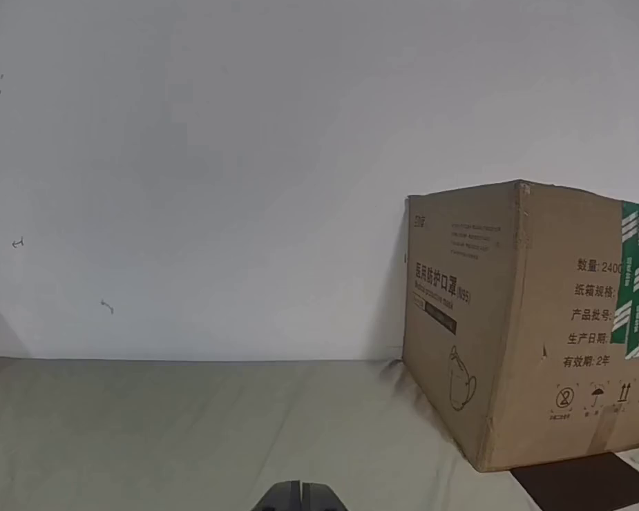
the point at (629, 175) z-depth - 1.202 m.
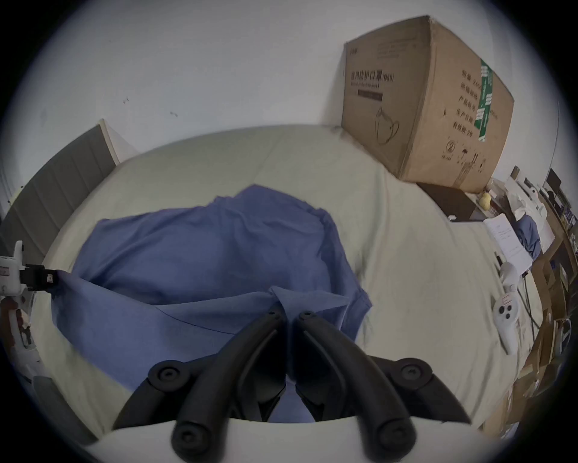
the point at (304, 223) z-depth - 0.259 m.
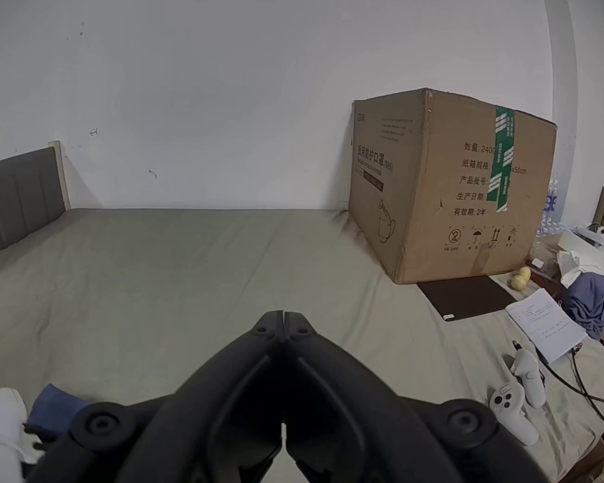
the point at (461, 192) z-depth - 0.577 m.
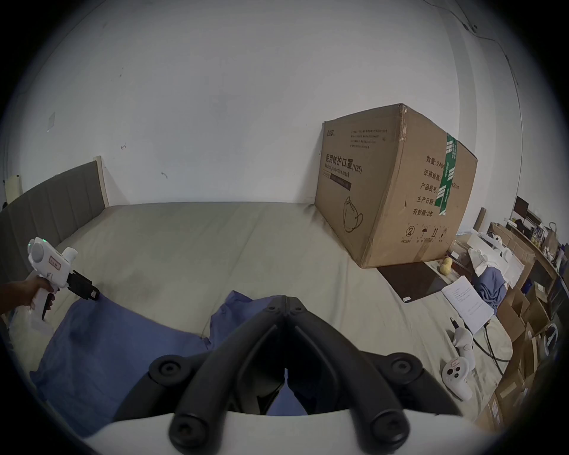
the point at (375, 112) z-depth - 0.383 m.
